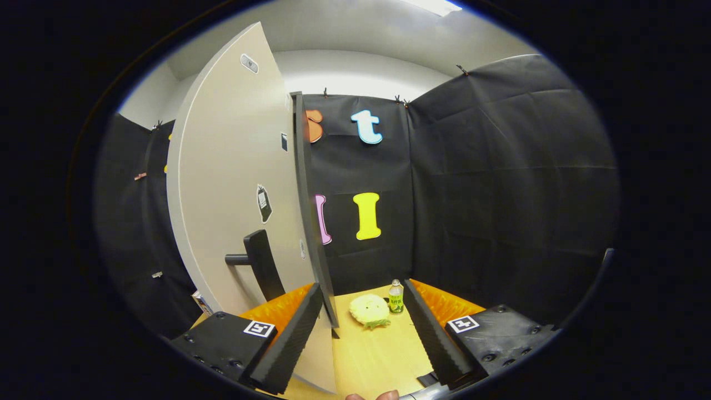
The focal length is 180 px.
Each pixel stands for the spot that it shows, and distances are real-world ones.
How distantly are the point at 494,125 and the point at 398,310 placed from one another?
1.03m

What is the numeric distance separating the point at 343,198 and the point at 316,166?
9.59 inches

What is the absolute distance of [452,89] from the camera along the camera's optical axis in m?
0.68

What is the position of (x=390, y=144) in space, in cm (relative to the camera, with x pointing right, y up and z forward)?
(19.1, 43.5, 103.6)

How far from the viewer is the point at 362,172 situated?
1.00 metres

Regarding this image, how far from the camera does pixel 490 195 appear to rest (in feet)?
2.20

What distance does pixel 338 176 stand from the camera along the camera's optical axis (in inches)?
37.96

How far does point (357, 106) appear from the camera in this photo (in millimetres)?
960

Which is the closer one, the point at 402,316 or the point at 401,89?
the point at 402,316

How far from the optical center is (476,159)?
2.293 feet

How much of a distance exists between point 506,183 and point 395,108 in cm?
87.1

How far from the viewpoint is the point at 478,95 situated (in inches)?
22.23

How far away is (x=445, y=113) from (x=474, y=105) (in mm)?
192

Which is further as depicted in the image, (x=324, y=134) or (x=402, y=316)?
(x=324, y=134)

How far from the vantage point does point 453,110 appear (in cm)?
73.0

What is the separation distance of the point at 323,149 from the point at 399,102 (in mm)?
669

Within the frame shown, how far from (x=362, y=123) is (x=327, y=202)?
57.1cm

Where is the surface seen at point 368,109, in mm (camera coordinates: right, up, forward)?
(58, 695, 981)

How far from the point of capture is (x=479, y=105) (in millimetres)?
589

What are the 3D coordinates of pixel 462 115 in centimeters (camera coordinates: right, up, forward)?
(51.9, 52.7, 69.1)

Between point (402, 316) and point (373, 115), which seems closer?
point (402, 316)
